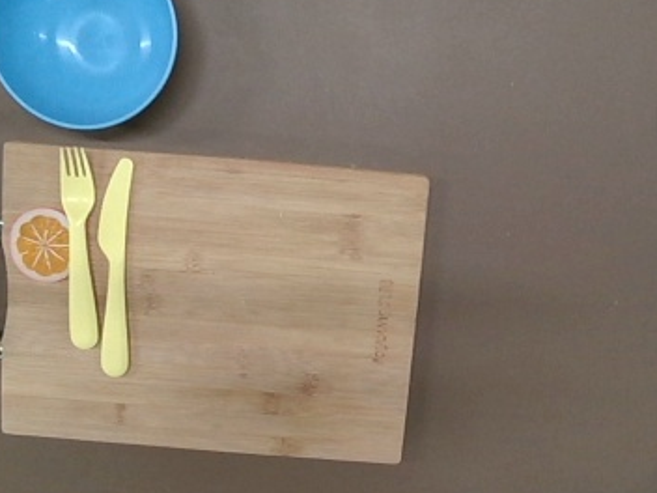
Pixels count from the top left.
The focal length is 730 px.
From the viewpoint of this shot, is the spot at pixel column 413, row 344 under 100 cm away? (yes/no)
yes
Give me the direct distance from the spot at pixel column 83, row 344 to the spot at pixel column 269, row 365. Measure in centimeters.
14.8
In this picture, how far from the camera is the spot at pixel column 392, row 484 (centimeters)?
60.9
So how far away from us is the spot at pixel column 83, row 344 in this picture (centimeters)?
57.5
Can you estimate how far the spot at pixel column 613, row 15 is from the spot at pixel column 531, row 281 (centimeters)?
21.6
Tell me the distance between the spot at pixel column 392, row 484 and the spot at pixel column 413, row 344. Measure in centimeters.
12.7
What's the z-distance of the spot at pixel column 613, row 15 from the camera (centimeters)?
55.4
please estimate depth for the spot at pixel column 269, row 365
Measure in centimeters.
58.1
